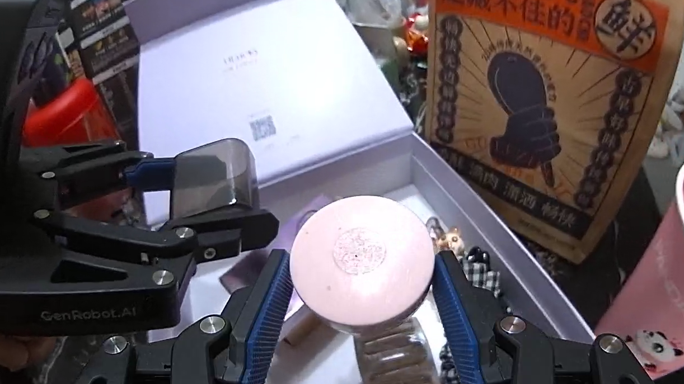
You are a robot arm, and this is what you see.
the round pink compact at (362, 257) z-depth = 11.2 cm
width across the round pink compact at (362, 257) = 4.9 cm
